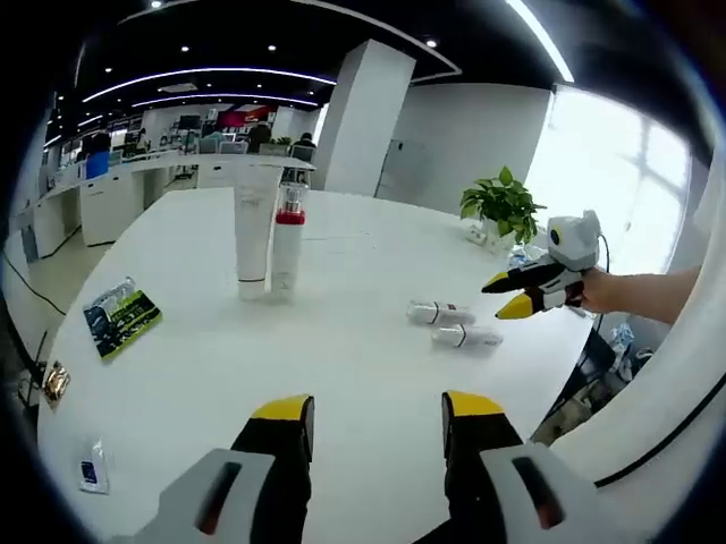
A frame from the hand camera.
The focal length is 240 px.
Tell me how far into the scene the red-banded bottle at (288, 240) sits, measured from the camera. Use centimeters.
About 28.7 centimeters.
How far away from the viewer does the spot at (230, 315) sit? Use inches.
The depth is 10.9 inches.
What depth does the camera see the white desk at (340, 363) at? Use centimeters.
About 26.7 centimeters from the camera.
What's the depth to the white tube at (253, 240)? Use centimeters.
Depth: 27.3 centimeters.
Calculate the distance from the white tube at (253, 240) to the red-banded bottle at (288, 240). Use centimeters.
I'd say 4.7 centimeters.
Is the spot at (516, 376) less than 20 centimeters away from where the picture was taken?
no
